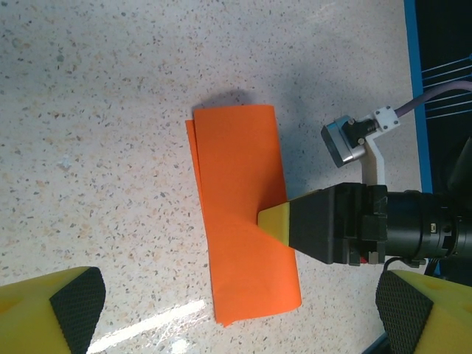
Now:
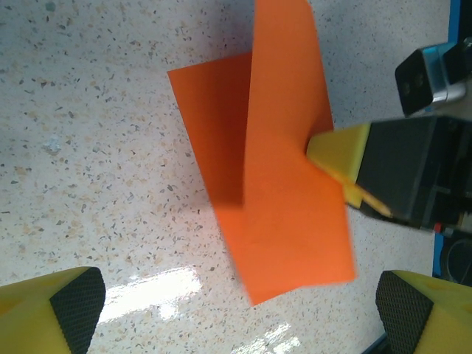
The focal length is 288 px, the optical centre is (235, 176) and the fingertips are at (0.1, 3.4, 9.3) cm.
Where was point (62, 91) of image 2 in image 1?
[71, 120]
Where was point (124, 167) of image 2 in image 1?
[123, 178]
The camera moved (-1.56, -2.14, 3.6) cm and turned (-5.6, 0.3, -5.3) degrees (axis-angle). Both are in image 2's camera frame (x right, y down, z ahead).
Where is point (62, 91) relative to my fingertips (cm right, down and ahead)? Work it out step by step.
In image 1: (71, 120)
Lens distortion: small
Corrected for the turn = (71, 120) rotated by (5.6, -0.3, 5.3) degrees = (72, 74)
Parallax in y = 74 - 91 = -17 px
Pixels from centre = 74 - 176 = -102 px
Depth = (focal length * move down - pixels from centre * move ahead) / parallax = (288 * (-2.14) - (-102) * 3.6) / (-17) = (-616.32 - (-367.2)) / (-17) = -249.12 / (-17) = 14.7 cm
Right of the camera: about -9.0 cm
Down from the camera: about -4.4 cm
From the fingertips = (right, down, depth) - fingertips = (-9.0, -4.4, 14.7) - (0.1, 3.4, 9.3) = (-9.1, -7.8, 5.4) cm
Between the fingers? no
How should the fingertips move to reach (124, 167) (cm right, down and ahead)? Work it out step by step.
In image 1: (123, 178)
Lens distortion: small
Corrected for the turn = (123, 178) rotated by (5.6, -0.3, 5.3) degrees = (122, 139)
Parallax in y = 139 - 167 = -28 px
Pixels from centre = 139 - 176 = -37 px
Depth = (focal length * move down - pixels from centre * move ahead) / parallax = (288 * (-2.14) - (-37) * 3.6) / (-28) = (-616.32 - (-133.2)) / (-28) = -483.12 / (-28) = 17.3 cm
Right of the camera = (x - centre x) * depth / focal length = (124 - 235) * 17.3 / 288 = -6.7 cm
Down from the camera = (y - centre y) * depth / focal length = (167 - 176) * 17.3 / 288 = -0.5 cm
From the fingertips = (right, down, depth) - fingertips = (-6.7, -0.5, 17.3) - (0.1, 3.4, 9.3) = (-6.8, -3.9, 8.0) cm
Between the fingers? no
